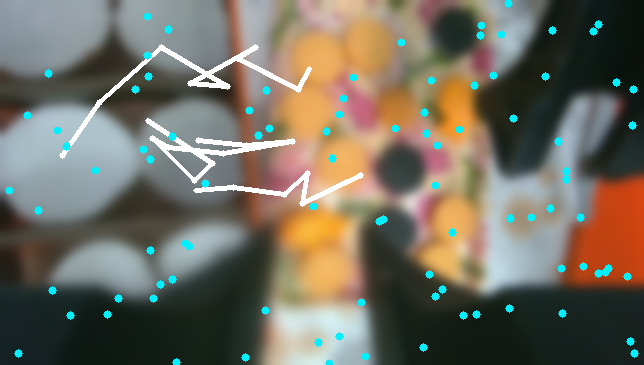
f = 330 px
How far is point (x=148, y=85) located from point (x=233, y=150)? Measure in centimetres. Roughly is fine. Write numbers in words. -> eight centimetres
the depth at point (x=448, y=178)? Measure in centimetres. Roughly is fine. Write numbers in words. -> thirty-three centimetres
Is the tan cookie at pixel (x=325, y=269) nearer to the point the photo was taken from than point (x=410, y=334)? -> no
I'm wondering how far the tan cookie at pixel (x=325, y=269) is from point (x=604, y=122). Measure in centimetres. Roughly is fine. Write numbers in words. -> thirty-five centimetres
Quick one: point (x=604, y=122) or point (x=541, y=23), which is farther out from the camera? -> point (x=604, y=122)
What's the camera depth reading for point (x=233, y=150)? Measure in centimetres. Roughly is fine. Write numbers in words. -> twenty-eight centimetres
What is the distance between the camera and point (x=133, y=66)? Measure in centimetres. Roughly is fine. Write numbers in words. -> twenty-seven centimetres
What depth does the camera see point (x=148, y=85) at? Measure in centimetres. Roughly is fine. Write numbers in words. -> twenty-four centimetres
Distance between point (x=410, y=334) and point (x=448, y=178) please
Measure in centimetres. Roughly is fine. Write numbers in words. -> twenty-nine centimetres
